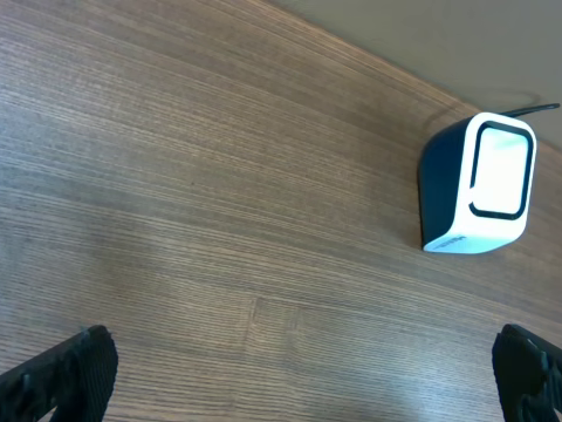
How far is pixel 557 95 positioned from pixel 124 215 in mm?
468

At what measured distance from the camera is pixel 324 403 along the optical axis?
0.304 meters

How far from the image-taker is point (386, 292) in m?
0.349

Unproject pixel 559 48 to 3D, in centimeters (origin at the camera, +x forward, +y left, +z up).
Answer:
(35.2, -27.3, 16.0)

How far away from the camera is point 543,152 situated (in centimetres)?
48.1

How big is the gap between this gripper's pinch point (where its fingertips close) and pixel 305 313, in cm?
22.9

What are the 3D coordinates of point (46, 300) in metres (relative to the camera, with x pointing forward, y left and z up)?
(0.262, 0.156, -0.060)

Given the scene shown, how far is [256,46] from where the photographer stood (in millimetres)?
369

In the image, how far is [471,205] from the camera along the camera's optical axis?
323mm

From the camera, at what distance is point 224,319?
0.296 metres

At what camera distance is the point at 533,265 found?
1.385 feet

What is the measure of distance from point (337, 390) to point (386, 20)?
13.85 inches

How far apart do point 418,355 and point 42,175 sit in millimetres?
343

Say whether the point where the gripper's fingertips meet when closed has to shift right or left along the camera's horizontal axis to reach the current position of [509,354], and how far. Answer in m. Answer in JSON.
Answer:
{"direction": "right", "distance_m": 0.048}

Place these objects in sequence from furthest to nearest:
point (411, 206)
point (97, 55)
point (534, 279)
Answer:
point (534, 279) → point (411, 206) → point (97, 55)

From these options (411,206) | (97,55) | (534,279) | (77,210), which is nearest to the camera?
(77,210)

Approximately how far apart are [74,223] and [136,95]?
0.373 ft

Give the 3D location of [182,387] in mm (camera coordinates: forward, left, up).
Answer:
(274, 70, -126)

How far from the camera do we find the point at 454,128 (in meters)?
0.338

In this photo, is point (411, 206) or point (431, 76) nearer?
point (411, 206)

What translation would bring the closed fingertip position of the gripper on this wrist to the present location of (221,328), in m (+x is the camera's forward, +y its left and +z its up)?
(0.199, 0.050, -0.056)

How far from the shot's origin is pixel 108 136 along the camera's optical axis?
30.2cm

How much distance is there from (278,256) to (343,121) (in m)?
0.156

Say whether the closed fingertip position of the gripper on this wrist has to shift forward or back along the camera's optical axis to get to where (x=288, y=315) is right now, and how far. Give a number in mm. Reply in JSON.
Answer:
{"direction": "forward", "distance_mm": 218}

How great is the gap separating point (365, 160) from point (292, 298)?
0.158 meters

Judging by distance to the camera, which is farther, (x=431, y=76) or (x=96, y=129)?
(x=431, y=76)
